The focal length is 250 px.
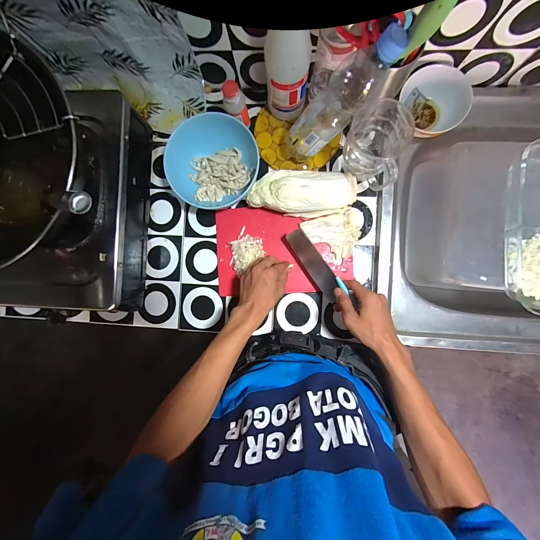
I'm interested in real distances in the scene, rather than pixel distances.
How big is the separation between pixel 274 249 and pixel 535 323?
51.4cm

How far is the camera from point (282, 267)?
43.9cm

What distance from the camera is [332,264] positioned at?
50.0 centimetres

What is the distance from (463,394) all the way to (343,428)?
1369 mm

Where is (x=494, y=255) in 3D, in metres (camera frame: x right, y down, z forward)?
(0.403, -0.025, 0.445)

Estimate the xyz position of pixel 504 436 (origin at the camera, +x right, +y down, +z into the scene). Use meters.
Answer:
(1.120, 0.798, 1.183)

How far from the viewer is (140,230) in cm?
48.6

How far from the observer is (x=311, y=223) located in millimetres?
492

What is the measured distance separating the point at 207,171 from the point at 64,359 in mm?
1599

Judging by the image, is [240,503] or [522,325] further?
[522,325]

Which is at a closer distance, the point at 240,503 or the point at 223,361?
the point at 240,503

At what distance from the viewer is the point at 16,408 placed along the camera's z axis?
1.380 m

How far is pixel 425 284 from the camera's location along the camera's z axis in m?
0.508

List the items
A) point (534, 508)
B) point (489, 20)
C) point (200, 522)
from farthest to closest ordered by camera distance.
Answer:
point (534, 508)
point (489, 20)
point (200, 522)

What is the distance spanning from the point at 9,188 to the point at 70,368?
1421 millimetres

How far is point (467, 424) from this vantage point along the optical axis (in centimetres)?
122.8

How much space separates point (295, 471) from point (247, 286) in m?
0.261

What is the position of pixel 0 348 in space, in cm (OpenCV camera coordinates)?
(-142.4, 41.3, 130.6)

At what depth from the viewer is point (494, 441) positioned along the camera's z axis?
1.193 metres

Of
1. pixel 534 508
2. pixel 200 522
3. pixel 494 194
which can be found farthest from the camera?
pixel 534 508

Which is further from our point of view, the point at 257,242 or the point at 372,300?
the point at 257,242

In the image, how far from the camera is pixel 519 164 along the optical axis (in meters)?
0.400

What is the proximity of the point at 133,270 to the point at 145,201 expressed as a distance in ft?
0.464
